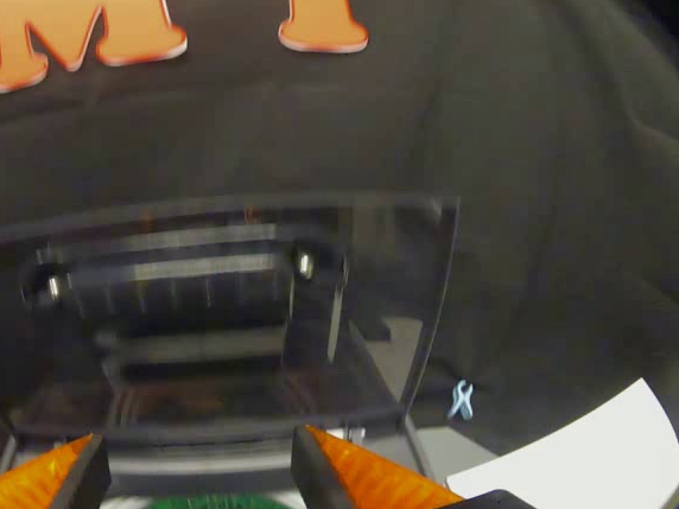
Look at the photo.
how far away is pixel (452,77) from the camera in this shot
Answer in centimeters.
68 cm.
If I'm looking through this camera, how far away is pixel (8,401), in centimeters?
21 cm.
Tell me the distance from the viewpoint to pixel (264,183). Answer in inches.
27 in, roughly.
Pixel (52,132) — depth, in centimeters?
Estimated at 52 cm.
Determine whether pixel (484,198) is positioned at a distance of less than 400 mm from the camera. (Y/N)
N.
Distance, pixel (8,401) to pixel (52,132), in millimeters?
approx 560 mm
